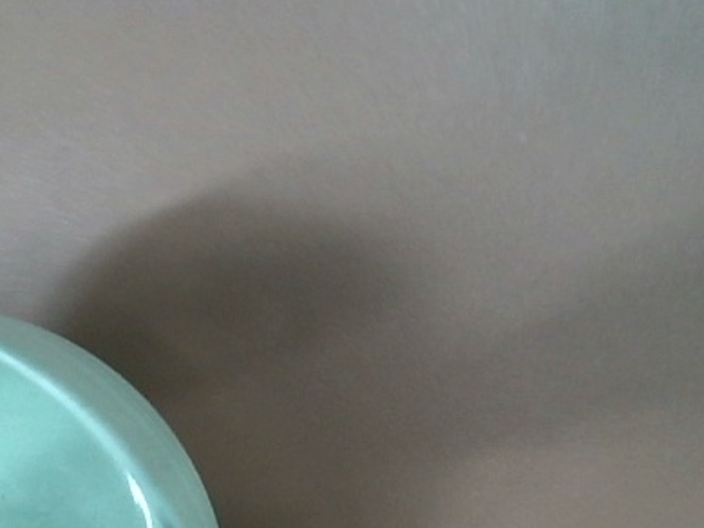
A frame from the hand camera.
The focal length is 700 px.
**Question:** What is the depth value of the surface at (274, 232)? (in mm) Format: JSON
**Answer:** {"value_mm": 210}

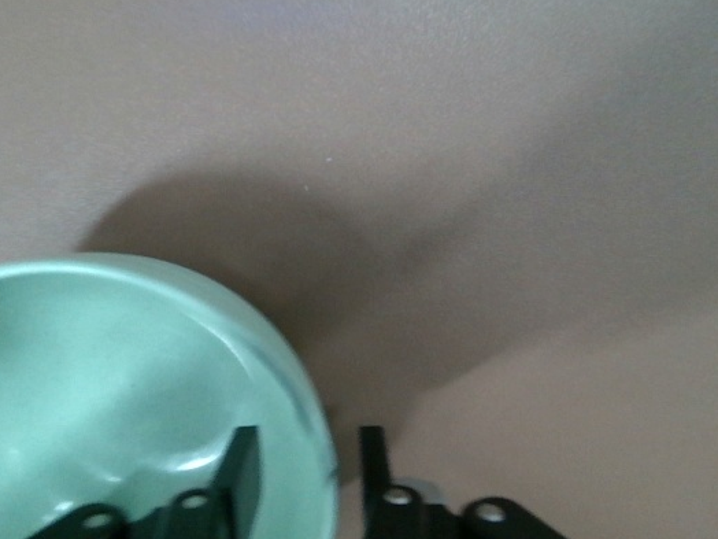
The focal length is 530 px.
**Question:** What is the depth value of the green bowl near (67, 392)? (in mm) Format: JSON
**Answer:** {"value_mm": 188}

